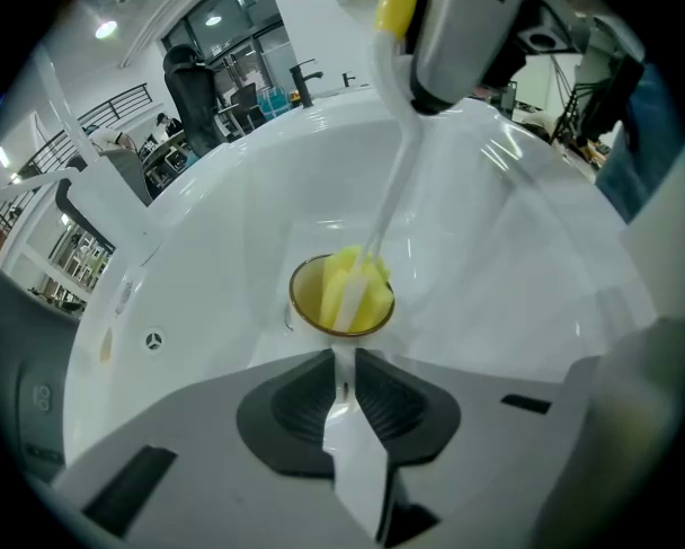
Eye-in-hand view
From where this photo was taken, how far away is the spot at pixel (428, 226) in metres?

From the lens, the spot at pixel (428, 226) is about 0.212 meters away.

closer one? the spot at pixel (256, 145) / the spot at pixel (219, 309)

Of the spot at pixel (256, 145) and the spot at pixel (219, 309), the camera is closer to the spot at pixel (219, 309).

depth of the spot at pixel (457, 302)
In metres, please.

From where the picture was taken, the spot at pixel (457, 302) is about 0.165 meters away.

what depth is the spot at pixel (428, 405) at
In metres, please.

The depth of the spot at pixel (428, 405) is 0.049 meters.

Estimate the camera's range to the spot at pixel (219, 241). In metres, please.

The camera depth at the spot at pixel (219, 241) is 0.187 meters.

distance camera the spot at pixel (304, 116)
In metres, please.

The z-distance from the camera to the spot at pixel (304, 116) is 0.206 meters.

